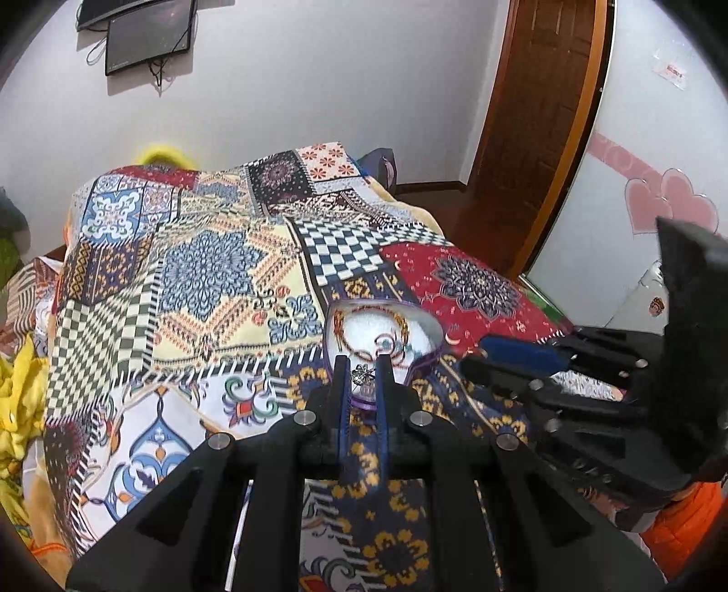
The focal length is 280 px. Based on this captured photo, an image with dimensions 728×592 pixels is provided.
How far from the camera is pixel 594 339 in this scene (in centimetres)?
14.2

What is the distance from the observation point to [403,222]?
1.602 ft

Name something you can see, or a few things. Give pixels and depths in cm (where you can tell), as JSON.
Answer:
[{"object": "purple heart-shaped jewelry box", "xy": [428, 359], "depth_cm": 20.4}, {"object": "dark screen", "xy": [145, 35]}, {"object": "wooden door", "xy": [536, 104], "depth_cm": 122.0}, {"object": "colourful patchwork bedspread", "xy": [204, 282], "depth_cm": 25.7}]

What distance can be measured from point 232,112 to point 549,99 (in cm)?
179.0

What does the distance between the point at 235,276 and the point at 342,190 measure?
419 millimetres

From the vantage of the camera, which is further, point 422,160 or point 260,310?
point 422,160

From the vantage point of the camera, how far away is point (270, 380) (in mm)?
210

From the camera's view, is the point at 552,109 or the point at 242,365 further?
the point at 552,109

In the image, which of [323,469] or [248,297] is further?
[248,297]

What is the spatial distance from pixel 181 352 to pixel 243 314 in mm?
70

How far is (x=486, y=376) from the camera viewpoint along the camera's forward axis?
143 millimetres

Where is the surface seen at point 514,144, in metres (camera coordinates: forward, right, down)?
(1.499, 1.011, -1.011)

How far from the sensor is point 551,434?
0.088m

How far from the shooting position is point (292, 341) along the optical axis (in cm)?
24.2

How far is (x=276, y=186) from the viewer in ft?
1.980

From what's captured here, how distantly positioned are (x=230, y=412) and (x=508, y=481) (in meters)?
0.192

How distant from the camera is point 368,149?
1.500 metres

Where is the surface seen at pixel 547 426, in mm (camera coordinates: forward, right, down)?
(93, 79, 57)
